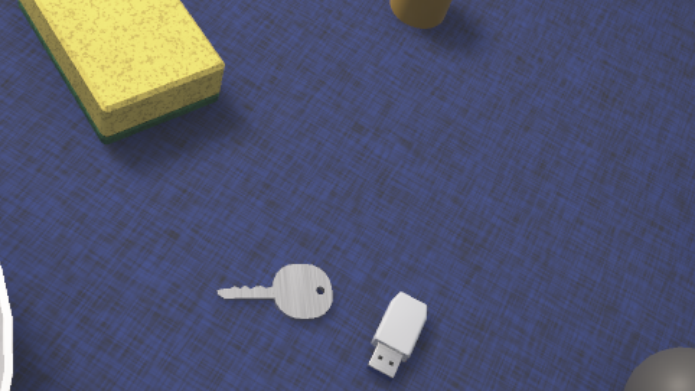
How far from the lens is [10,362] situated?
0.346 meters

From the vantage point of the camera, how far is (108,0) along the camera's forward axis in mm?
462

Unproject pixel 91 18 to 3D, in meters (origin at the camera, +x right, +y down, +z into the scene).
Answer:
(-0.123, -0.085, 0.454)

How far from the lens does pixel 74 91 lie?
0.459m

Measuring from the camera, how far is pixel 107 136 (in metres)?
0.450

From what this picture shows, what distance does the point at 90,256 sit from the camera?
0.423 meters

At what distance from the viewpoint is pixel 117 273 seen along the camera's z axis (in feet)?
1.384

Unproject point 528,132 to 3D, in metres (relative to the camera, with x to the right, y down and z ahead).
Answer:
(0.096, -0.034, 0.517)

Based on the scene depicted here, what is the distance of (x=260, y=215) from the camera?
0.453 metres

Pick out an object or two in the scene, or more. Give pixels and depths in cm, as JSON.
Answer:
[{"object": "key", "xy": [291, 292], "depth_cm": 43.3}, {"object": "sponge", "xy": [118, 36], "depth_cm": 45.2}]

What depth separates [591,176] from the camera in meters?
0.510
